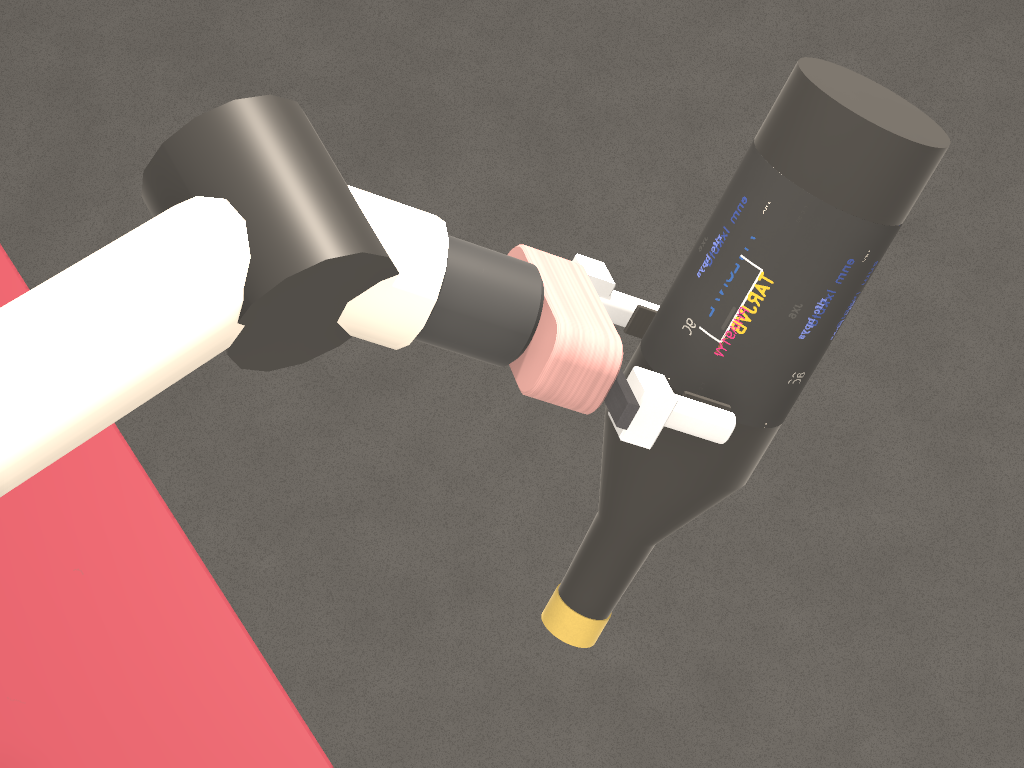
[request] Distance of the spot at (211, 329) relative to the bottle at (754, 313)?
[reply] 24 centimetres
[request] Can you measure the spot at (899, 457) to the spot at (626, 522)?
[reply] 124 centimetres
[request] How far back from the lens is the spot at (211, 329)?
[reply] 87 centimetres
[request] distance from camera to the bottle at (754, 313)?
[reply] 96 centimetres
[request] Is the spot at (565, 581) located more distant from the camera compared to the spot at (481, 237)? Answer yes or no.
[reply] no
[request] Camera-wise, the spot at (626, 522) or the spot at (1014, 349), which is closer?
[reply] the spot at (626, 522)
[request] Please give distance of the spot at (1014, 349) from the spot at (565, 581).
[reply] 132 centimetres
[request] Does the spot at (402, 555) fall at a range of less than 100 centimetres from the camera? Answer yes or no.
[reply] no
